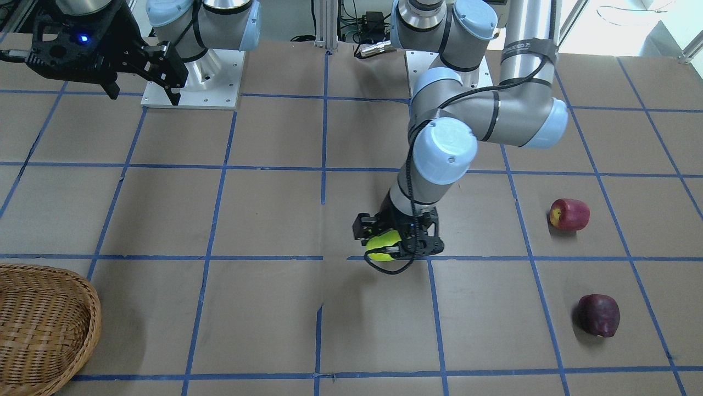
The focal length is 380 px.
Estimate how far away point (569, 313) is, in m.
0.813
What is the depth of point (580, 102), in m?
1.131
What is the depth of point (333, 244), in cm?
87.2
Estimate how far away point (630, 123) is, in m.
1.096
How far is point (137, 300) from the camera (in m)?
0.790
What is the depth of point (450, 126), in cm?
49.0
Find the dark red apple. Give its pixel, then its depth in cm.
(600, 314), 75.0 cm
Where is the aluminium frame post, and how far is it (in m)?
(325, 11), 1.090 m
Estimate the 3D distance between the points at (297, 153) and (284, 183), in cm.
9.6
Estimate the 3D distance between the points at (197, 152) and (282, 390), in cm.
61.1
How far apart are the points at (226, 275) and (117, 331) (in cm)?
22.5
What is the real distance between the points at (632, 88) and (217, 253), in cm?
128.1
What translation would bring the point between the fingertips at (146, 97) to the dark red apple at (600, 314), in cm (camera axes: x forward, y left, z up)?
17.0, -79.7, -37.8
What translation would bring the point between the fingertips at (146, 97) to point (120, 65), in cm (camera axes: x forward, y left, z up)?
-8.7, -1.4, 1.8
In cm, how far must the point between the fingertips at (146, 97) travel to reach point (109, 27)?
15.7
